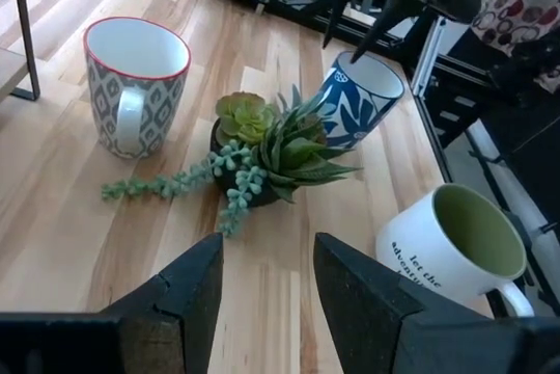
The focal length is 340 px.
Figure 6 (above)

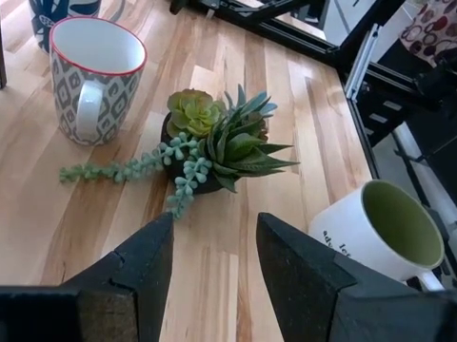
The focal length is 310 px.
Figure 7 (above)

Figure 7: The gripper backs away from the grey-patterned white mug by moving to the right.
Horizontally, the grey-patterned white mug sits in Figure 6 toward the left.
